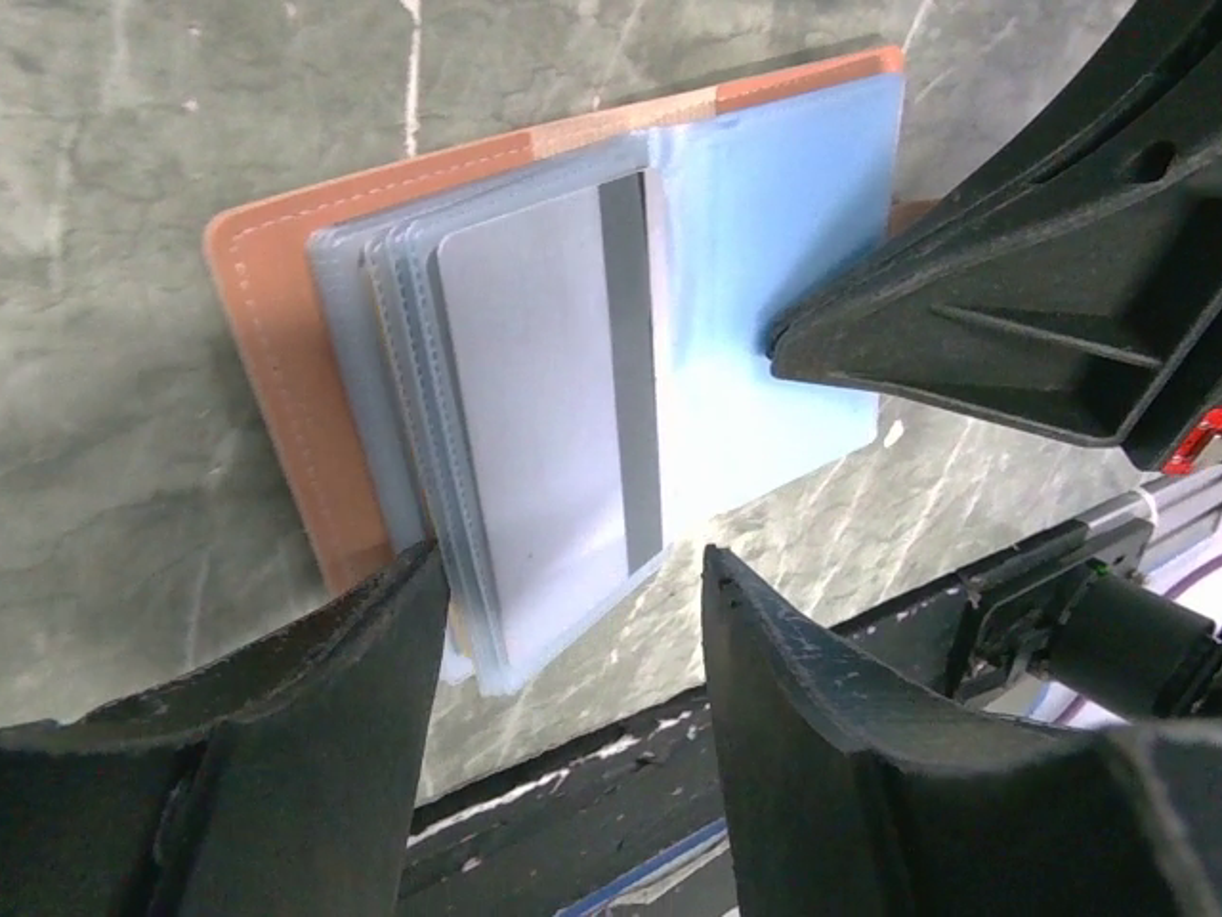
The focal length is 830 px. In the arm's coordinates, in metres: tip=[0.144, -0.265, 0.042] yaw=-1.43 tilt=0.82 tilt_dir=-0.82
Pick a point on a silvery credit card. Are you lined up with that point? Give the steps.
Silvery credit card: at (535, 383)
Spot straight below the gripper: (535, 535)
Gap right in the picture ≈ 0.001 m
Gap up in the picture ≈ 0.030 m
Picture right, in the arm's axes = (cos(yaw), sin(yaw)) = (cos(-1.43), sin(-1.43)) = (0.140, -0.990)
Picture up, in the arm's axes = (-sin(yaw), cos(yaw)) = (0.990, 0.140)
Move = gap right × picture right + gap up × picture up = 0.001 × (0.140, -0.990) + 0.030 × (0.990, 0.140) = (0.030, 0.003) m
Goal = tip + move = (0.144, -0.265) + (0.030, 0.003) = (0.174, -0.262) m
Length of the move = √(0.030² + 0.003²) = 0.030 m
Lined up (within 0.02 m)? 0.030 ≥ 0.02, so no
